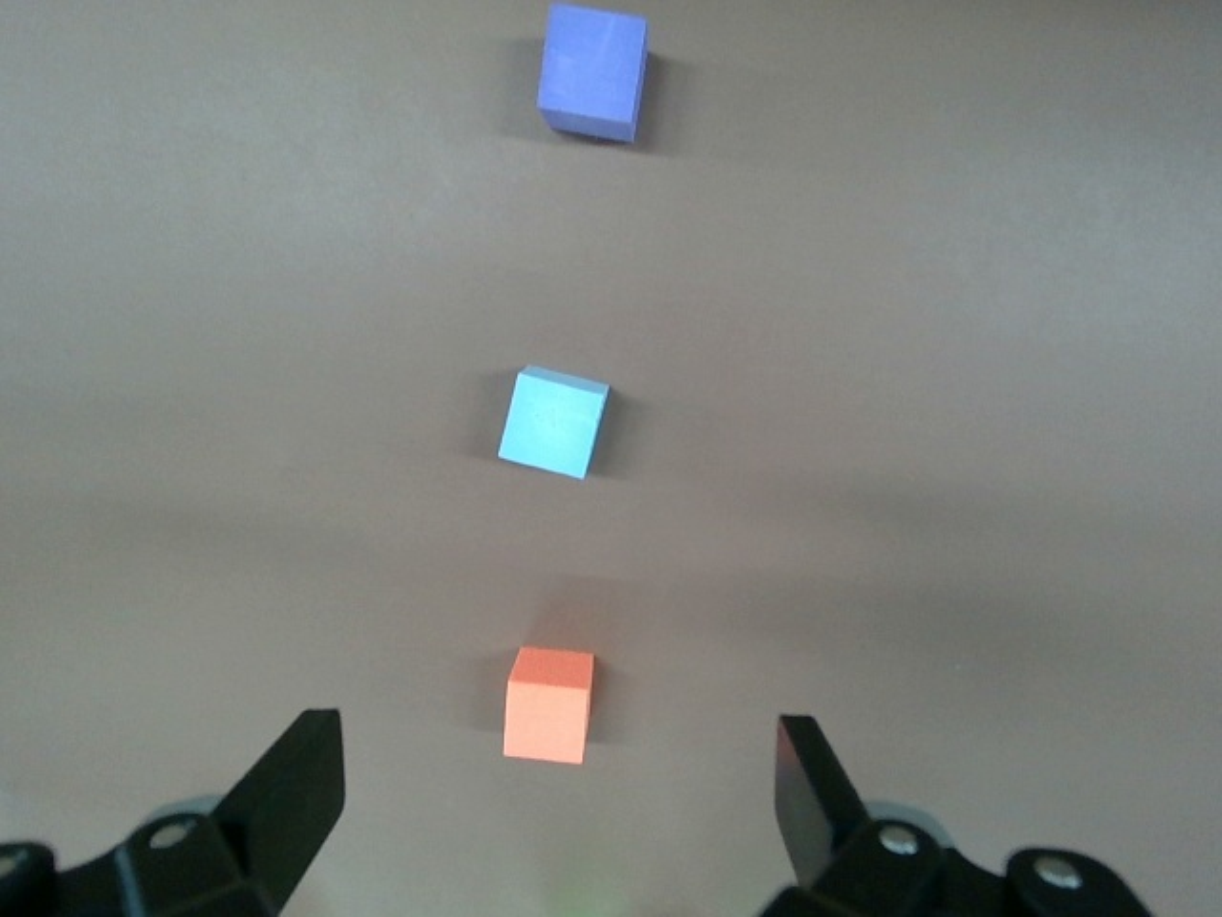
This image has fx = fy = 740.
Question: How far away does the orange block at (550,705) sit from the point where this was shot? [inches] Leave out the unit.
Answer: 21.5

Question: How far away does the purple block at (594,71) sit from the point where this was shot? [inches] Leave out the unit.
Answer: 17.8

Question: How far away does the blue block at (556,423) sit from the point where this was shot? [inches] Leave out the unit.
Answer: 19.6

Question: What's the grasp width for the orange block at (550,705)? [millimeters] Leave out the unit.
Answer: 65

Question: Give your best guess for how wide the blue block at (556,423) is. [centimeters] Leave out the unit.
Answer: 6.2

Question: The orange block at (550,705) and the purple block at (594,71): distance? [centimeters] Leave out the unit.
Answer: 43.2

